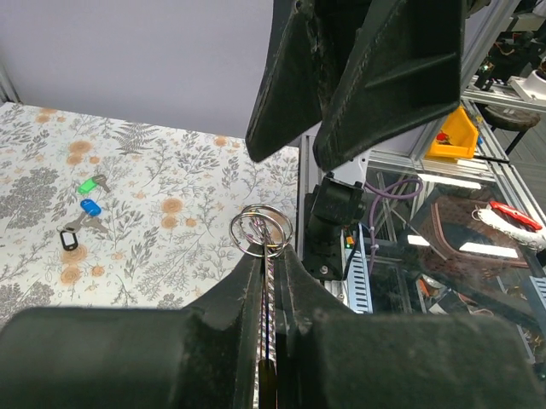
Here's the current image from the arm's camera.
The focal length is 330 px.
sensor-to-point <373, 89> distance: 12.9 cm.
more distant of point <75, 112> / point <399, 21>: Point <75, 112>.
point <136, 377> range from camera: 2.9 cm.
point <280, 142> depth: 16.2 cm.
camera range to point <121, 159>: 70.3 cm.
point <514, 287> camera distance: 63.0 cm.
point <399, 21> distance from point <121, 159>: 68.7 cm.
